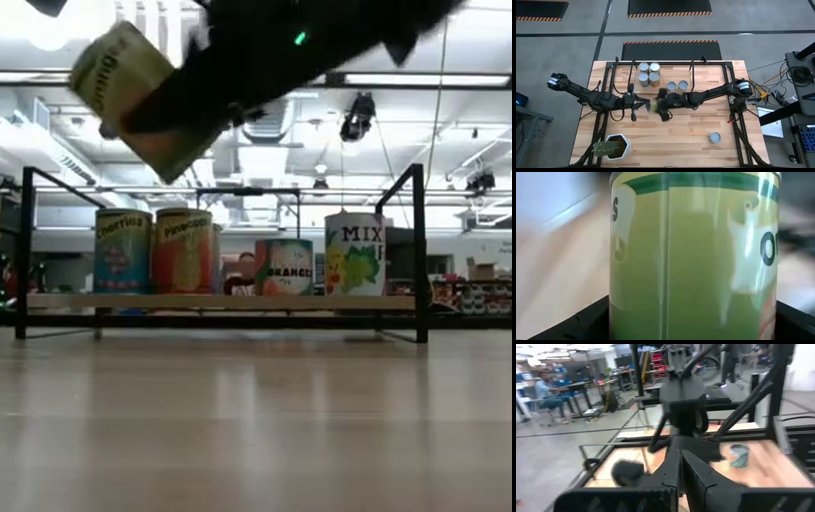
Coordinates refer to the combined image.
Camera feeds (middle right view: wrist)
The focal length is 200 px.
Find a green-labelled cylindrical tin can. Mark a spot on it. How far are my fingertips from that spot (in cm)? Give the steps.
Where the fingertips would meet: pixel (691, 301), depth: about 10.9 cm
Green-labelled cylindrical tin can: pixel (694, 261), depth: about 6.1 cm
Ahead = object depth - fingertip depth = 6.1 - 10.9 = -4.8 cm
Right of the fingertips: about -0.4 cm
Down from the fingertips: about -2.0 cm
Total distance = sqrt(ahead^2 + right^2 + down^2) = sqrt((-4.8)^2 + (-0.4)^2 + (-2.0)^2) = 5.2 cm
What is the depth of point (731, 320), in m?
0.062
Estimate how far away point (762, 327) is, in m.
0.068
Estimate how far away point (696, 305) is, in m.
0.061
